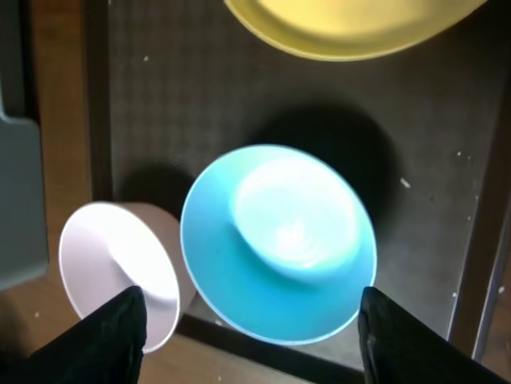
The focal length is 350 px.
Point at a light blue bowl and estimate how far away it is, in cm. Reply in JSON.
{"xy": [290, 305], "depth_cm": 23.1}
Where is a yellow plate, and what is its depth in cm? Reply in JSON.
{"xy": [323, 30], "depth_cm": 20.8}
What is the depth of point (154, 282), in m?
0.305
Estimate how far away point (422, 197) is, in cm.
20.5
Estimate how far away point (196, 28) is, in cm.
24.3
